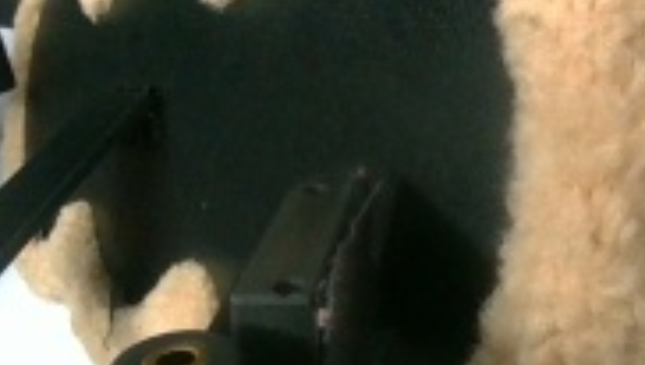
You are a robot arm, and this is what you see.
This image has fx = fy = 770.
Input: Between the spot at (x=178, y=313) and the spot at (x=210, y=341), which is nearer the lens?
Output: The spot at (x=210, y=341)
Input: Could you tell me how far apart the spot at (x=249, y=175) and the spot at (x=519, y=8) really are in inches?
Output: 3.7 in
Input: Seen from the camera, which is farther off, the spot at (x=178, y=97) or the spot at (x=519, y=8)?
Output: The spot at (x=178, y=97)
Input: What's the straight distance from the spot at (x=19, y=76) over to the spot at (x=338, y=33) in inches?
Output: 7.9 in
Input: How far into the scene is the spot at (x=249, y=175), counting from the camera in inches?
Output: 6.8 in
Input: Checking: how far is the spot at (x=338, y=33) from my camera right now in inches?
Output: 5.5 in
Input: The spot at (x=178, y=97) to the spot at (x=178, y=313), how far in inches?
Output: 2.2 in
